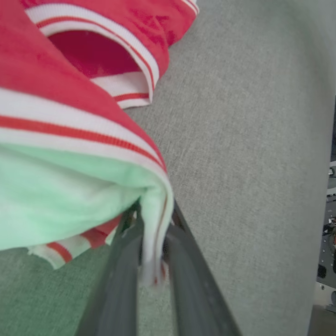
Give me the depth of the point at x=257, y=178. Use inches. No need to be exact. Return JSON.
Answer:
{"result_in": 8}
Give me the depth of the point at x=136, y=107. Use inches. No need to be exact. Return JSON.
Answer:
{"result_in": 6}
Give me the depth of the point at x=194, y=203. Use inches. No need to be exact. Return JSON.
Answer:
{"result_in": 7}
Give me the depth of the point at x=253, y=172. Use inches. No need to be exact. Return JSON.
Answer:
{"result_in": 8}
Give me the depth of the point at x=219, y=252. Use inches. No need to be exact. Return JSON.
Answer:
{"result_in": 7}
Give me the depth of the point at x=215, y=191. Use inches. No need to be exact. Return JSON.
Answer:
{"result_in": 7}
